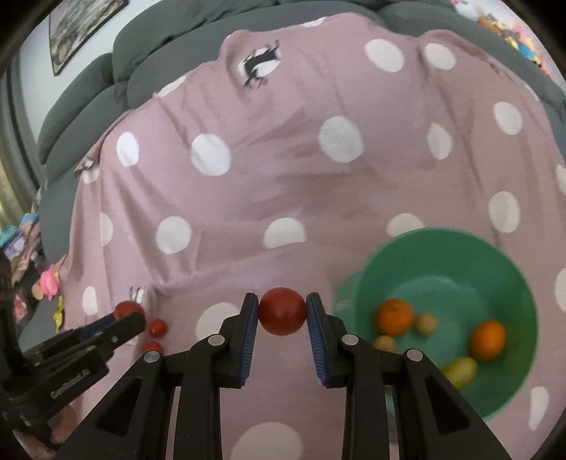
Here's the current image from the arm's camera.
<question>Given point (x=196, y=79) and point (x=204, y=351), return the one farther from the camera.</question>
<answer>Point (x=196, y=79)</answer>
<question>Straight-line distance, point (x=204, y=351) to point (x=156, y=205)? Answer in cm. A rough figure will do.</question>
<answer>36 cm</answer>
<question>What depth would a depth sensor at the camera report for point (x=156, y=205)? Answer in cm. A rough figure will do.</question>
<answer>35 cm</answer>
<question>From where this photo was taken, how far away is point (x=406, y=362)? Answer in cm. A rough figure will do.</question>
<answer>6 cm</answer>
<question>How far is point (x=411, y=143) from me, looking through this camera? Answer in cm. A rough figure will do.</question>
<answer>29 cm</answer>
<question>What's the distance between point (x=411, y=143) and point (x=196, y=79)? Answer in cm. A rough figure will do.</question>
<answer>37 cm</answer>
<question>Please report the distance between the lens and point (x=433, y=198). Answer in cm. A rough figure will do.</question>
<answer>30 cm</answer>
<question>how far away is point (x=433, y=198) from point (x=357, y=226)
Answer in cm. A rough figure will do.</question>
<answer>15 cm</answer>
